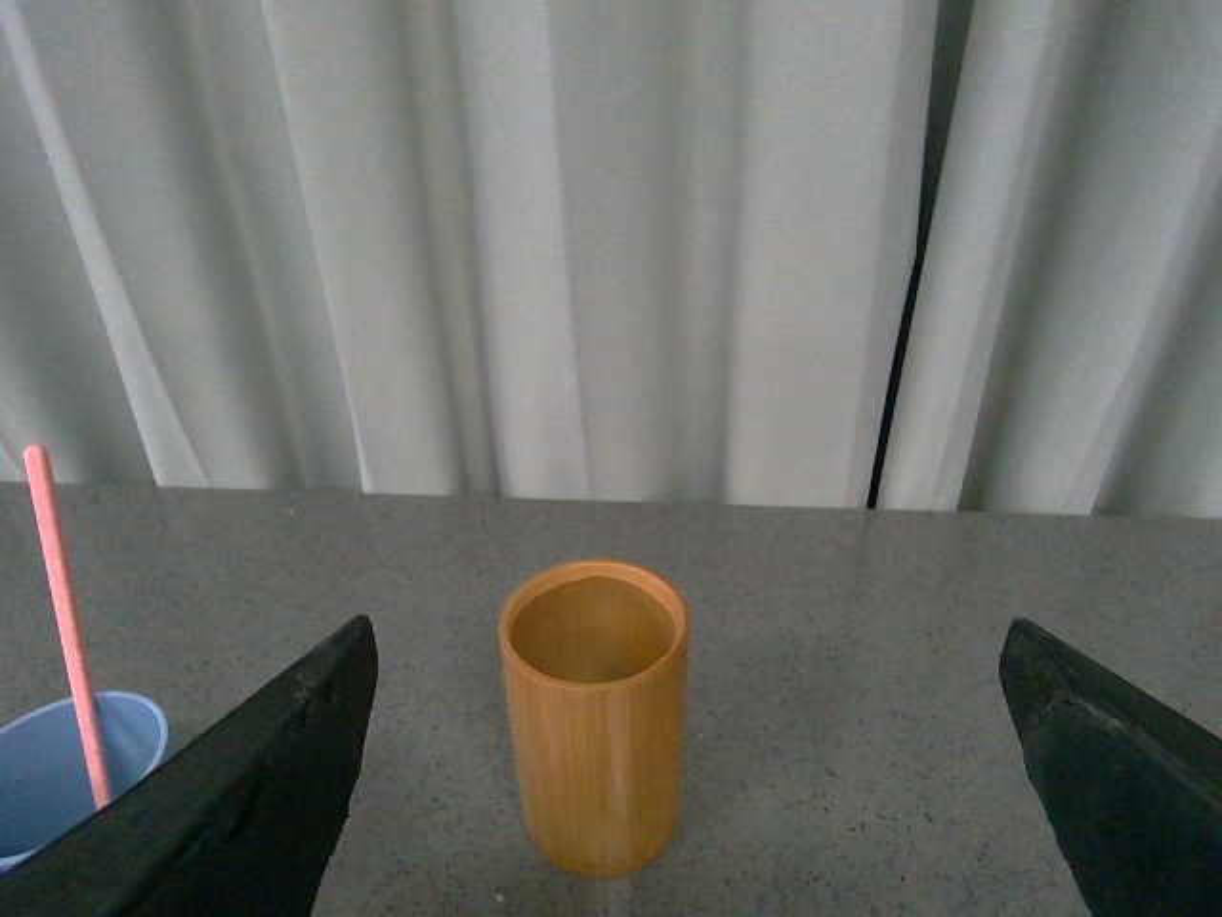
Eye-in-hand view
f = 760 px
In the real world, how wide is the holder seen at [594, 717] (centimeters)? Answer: Maybe 7.4 cm.
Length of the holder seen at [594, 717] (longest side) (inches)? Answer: That's around 5.9 in.
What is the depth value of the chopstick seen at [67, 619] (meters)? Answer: Approximately 0.314 m.
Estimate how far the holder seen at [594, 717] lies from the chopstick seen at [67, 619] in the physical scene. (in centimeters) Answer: About 22.3 cm.
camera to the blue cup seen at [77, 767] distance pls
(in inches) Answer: Approximately 12.9 in.
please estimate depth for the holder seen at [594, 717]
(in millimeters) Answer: Somewhere near 298 mm.
